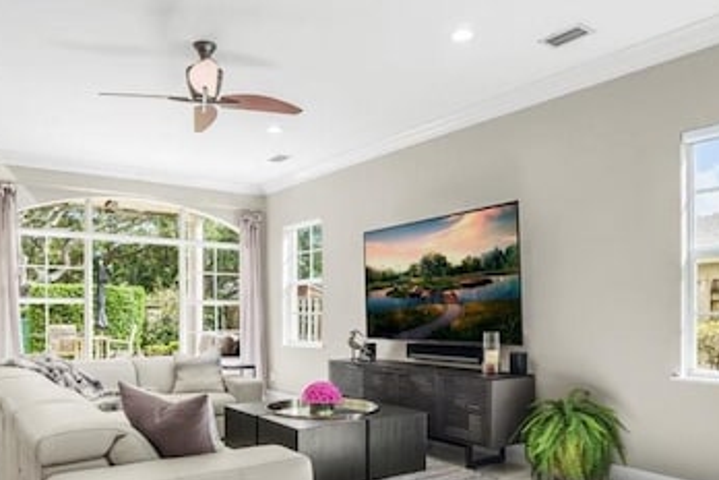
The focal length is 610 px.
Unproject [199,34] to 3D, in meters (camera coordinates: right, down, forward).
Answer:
(-0.98, -1.23, 3.79)

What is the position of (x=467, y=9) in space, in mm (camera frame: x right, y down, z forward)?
(587, -1262, 3621)

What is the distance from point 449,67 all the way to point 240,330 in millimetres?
4597

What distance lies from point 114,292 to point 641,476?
19.6 feet

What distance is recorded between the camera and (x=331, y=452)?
12.5ft

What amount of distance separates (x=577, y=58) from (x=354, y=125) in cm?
201

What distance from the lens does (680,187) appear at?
400 centimetres

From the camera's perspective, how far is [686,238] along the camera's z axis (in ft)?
13.0

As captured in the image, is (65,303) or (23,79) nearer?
(23,79)

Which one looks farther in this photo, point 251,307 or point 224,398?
point 251,307

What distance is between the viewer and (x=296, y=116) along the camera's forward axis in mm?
5453

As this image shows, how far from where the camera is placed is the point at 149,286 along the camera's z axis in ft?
24.8

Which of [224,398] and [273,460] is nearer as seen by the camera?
[273,460]

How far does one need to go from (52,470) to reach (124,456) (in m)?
0.27

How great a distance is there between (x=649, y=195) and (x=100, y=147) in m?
5.03

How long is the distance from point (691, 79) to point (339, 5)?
87.4 inches

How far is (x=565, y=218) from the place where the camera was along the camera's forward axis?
461 centimetres

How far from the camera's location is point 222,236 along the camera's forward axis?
7.96 metres

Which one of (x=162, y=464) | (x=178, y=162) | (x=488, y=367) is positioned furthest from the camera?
(x=178, y=162)

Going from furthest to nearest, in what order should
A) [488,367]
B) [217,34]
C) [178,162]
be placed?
[178,162] > [488,367] > [217,34]

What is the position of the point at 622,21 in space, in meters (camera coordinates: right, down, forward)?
(1.52, -1.25, 3.87)

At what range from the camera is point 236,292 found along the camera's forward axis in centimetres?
797

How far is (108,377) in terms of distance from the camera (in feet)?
17.4
